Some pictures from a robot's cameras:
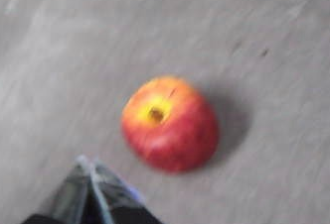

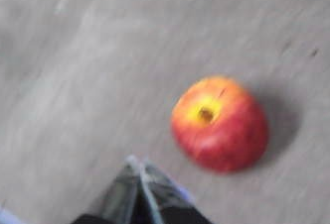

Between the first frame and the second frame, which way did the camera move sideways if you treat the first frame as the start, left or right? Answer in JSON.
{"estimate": "left"}
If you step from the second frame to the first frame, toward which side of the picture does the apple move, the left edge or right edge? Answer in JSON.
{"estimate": "left edge"}
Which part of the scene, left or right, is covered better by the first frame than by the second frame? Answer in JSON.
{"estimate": "right"}
